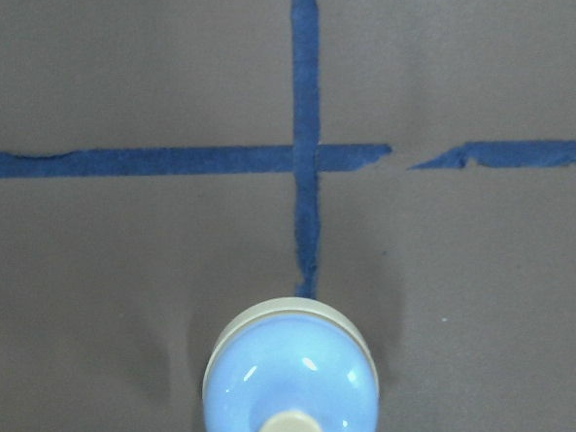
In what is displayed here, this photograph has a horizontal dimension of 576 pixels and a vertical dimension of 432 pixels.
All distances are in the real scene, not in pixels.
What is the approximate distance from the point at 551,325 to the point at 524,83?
9.5cm

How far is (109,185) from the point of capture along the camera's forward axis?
6.74 inches

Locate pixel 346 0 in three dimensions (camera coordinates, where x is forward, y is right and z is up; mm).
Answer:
(167, 22, 80)

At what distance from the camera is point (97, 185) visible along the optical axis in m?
0.171

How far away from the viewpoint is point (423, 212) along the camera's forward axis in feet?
0.574

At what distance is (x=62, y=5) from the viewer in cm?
16.5

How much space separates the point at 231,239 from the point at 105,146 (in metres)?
0.059

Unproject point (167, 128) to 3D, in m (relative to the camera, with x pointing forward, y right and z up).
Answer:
(0.169, -0.045, 0.033)

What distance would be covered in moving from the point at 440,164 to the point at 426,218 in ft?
0.070

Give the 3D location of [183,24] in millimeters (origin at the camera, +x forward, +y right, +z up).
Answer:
(166, -39, 71)

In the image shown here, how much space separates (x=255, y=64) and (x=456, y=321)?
12.6cm

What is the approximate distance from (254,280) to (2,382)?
108mm

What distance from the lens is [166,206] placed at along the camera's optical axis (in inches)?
6.76

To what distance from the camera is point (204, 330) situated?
17.7 centimetres

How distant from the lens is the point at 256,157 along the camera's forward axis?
6.76 inches

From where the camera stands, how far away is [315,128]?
6.74 inches

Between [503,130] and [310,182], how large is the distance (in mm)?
76

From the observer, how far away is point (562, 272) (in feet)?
0.585
